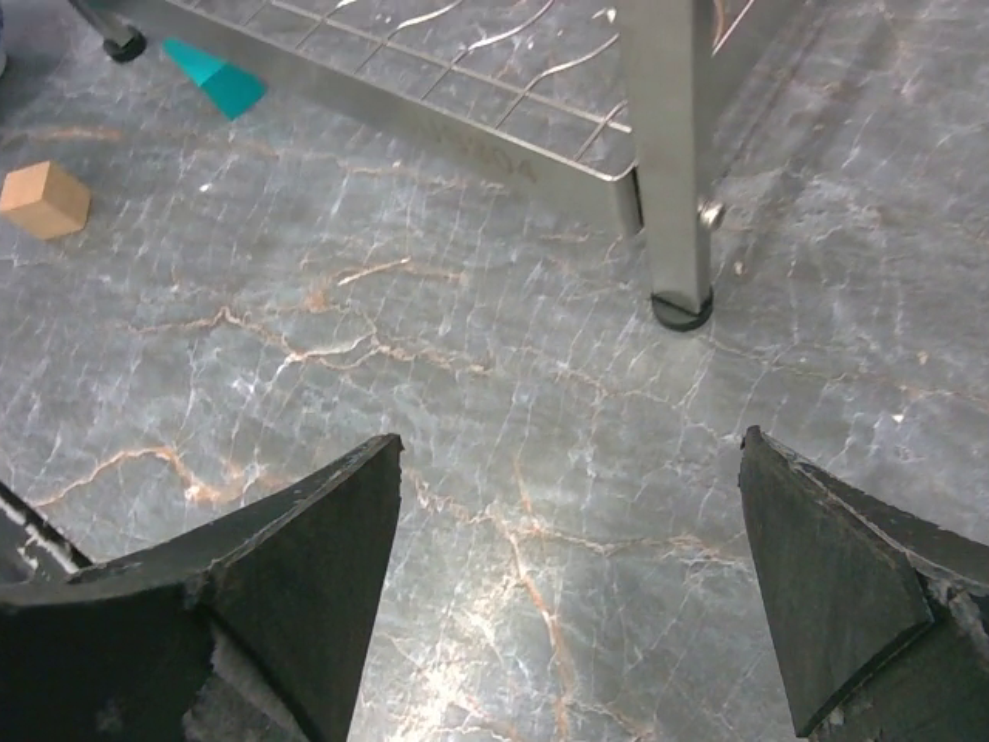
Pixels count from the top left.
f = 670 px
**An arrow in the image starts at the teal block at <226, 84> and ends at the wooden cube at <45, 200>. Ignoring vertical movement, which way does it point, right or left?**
Left.

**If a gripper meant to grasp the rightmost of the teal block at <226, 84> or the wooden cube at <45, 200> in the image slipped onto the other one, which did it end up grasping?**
The wooden cube.

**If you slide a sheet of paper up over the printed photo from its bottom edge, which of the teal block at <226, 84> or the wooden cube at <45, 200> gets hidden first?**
The wooden cube.

